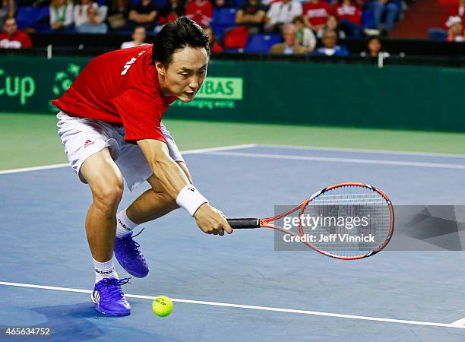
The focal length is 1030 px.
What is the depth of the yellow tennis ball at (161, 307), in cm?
551.6
